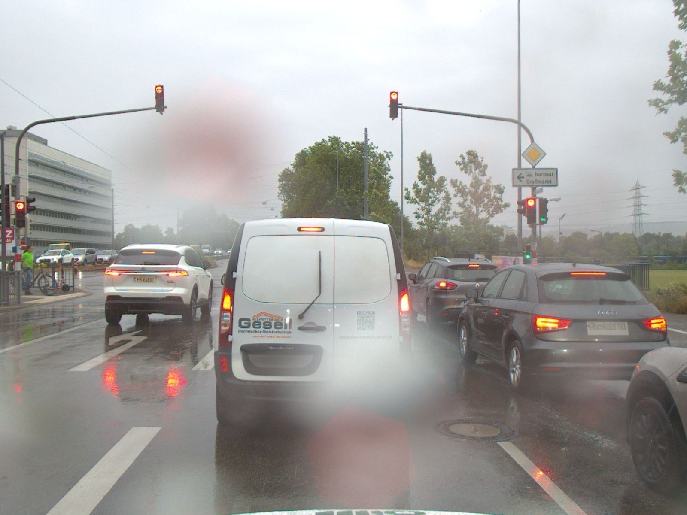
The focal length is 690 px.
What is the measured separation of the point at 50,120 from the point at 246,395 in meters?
19.8

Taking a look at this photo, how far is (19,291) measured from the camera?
1984 cm

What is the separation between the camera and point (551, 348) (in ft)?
23.9

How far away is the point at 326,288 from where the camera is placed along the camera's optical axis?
575cm

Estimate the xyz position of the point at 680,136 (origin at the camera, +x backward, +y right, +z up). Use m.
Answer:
(-18.41, 8.90, 3.05)

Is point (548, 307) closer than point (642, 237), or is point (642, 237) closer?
point (548, 307)

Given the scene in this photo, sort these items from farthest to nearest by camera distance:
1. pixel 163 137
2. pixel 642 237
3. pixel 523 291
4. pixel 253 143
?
pixel 642 237 > pixel 163 137 > pixel 523 291 > pixel 253 143

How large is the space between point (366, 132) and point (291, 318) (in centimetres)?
6246

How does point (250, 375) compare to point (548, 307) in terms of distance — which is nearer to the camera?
point (250, 375)

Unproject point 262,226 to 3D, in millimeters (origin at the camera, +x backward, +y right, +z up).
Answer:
(-5803, -679, 250)

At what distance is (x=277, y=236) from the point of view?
579 cm

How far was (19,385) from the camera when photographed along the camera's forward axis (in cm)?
2234

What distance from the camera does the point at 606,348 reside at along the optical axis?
7306 millimetres

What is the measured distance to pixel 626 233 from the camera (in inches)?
889

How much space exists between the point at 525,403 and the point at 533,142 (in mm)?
17376

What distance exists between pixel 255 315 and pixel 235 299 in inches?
8.1

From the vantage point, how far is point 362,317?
227 inches

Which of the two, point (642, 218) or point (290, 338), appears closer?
point (290, 338)

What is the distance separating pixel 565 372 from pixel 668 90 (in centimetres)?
1251

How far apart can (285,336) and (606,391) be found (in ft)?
11.7

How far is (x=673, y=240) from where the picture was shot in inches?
868

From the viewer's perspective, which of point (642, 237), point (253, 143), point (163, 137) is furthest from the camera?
point (642, 237)

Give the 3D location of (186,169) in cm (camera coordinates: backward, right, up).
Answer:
(-1424, -324, 172)
